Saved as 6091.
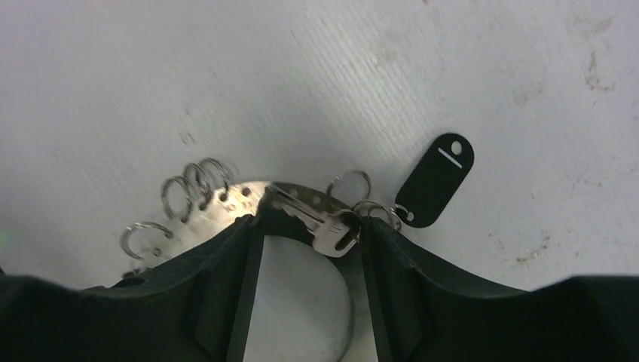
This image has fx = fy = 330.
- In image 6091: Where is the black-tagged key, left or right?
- Right
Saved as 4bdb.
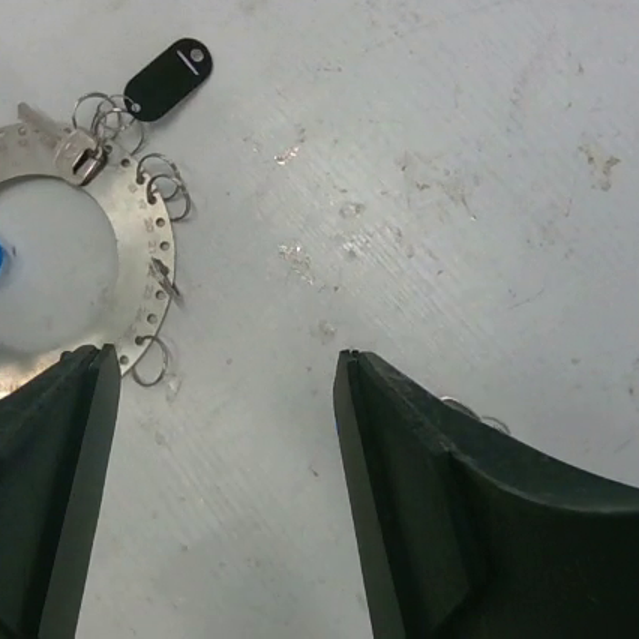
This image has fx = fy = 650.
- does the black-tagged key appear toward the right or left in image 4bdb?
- Left
